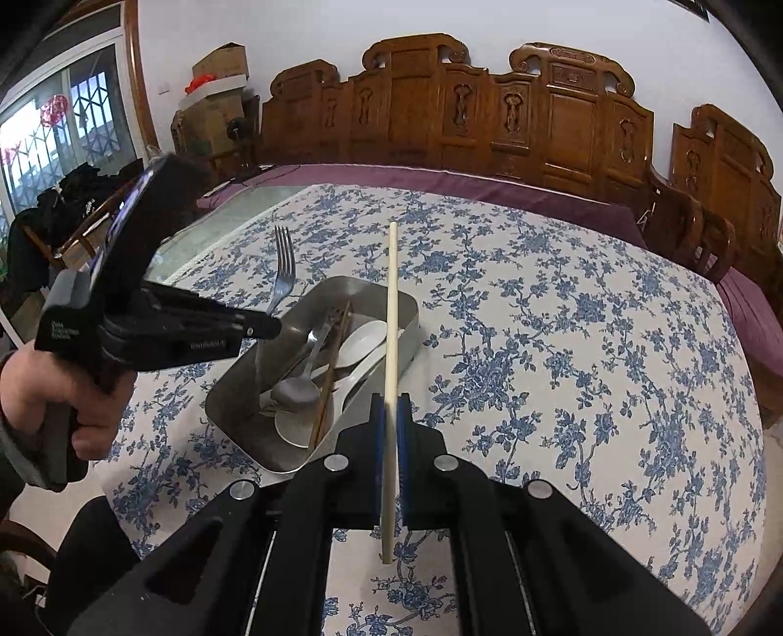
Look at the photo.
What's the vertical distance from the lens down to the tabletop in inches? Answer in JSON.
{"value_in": 10}
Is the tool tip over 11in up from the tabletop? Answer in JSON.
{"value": false}
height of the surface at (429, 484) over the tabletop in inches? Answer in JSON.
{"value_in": 6}
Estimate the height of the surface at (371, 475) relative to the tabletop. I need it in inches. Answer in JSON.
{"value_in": 6}
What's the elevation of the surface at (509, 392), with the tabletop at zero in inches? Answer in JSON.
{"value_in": 0}
